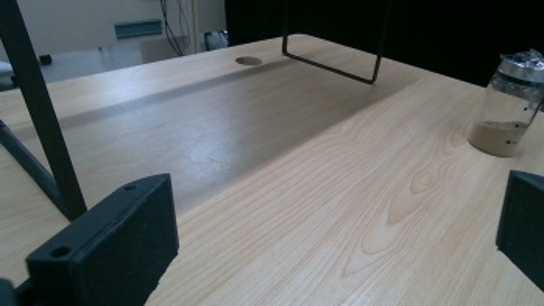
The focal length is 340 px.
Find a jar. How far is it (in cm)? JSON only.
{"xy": [510, 103], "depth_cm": 41.2}
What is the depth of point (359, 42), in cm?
128.2
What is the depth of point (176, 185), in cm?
33.4
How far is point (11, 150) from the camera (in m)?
0.35
